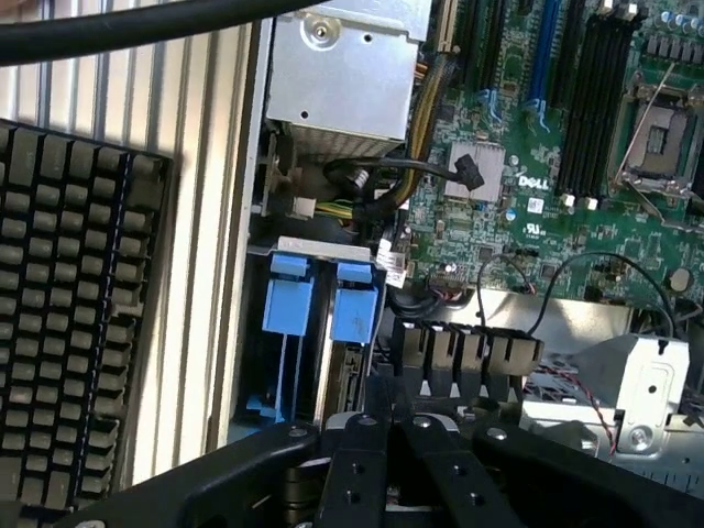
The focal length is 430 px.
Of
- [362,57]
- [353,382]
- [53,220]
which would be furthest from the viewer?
[53,220]

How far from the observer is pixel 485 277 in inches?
14.38

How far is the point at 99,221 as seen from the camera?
311 millimetres

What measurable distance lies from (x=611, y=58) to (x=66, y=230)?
0.443m

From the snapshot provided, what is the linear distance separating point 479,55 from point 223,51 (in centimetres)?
20.0

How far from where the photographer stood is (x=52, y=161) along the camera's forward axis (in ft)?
0.999

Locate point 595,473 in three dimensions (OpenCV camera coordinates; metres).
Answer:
(0.049, 0.041, 0.086)

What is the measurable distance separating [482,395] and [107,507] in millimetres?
258

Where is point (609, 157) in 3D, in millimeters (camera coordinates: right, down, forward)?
(217, -93, 360)

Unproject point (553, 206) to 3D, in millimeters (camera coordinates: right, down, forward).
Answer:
(170, -53, 363)

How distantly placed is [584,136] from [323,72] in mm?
263

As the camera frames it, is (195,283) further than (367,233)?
Yes

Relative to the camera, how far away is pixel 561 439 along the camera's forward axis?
25.8 cm

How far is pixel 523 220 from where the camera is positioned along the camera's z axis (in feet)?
1.188

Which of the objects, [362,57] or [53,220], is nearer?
[362,57]

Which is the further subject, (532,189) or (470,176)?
(532,189)

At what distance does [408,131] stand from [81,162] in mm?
231

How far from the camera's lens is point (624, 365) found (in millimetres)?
300

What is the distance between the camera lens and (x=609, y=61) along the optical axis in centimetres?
34.6

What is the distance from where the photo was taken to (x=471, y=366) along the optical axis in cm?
29.3

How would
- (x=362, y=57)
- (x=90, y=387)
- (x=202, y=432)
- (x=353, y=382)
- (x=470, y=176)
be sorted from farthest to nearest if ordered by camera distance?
(x=202, y=432)
(x=90, y=387)
(x=470, y=176)
(x=353, y=382)
(x=362, y=57)

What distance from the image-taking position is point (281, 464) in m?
0.095

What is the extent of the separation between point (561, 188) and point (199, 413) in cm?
35.9
